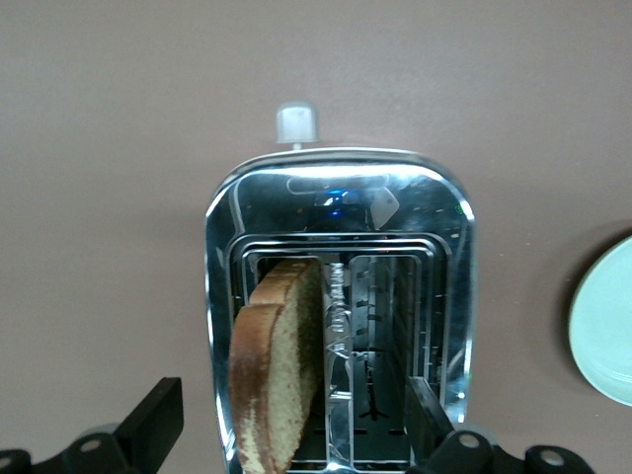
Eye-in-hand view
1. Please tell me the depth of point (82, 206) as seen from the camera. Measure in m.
0.394 m
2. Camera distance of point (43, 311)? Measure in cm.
42.3 cm
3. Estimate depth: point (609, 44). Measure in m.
0.340 m
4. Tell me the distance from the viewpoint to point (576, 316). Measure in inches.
15.1 in
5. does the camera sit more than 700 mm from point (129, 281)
no
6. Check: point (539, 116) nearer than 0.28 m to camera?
no
